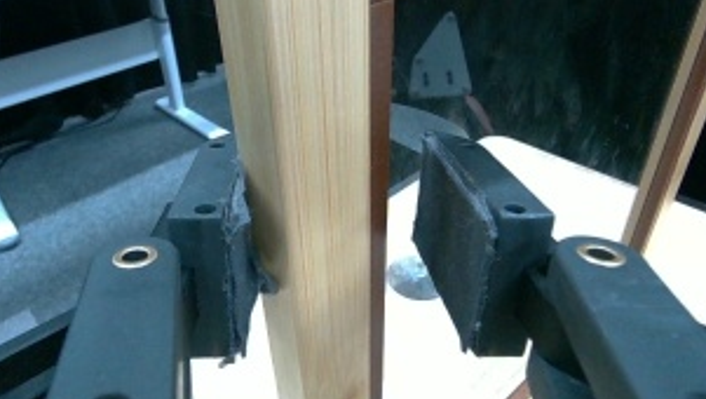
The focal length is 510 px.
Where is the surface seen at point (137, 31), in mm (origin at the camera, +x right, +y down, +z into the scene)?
(-812, -631, 1828)

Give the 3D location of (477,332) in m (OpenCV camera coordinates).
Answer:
(0.021, 0.023, 0.089)

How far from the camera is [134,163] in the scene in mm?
1748

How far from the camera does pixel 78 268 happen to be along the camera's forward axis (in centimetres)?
132.1

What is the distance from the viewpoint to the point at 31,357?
0.214 feet

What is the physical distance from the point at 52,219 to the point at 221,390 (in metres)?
1.431

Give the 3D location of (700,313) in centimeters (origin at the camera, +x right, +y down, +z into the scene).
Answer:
(25.3, 8.3, 39.8)

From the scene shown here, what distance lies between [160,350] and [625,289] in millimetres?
58

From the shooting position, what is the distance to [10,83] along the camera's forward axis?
5.052 feet

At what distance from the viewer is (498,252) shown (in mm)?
82

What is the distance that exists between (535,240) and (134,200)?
166.1 cm

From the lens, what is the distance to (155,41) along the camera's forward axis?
187.0 cm

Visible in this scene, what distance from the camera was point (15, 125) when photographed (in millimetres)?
1780

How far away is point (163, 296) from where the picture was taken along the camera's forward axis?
6.5 cm

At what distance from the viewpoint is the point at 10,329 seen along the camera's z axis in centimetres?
115.4

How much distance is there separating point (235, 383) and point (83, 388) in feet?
0.984
